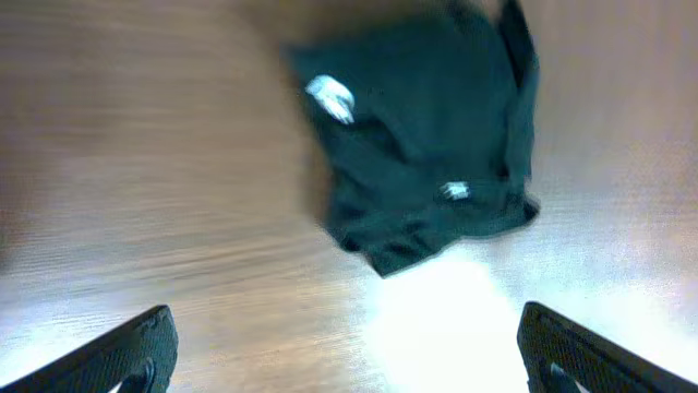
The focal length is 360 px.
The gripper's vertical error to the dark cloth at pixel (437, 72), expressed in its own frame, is 0.045 m up.
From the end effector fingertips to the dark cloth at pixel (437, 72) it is 0.174 m.
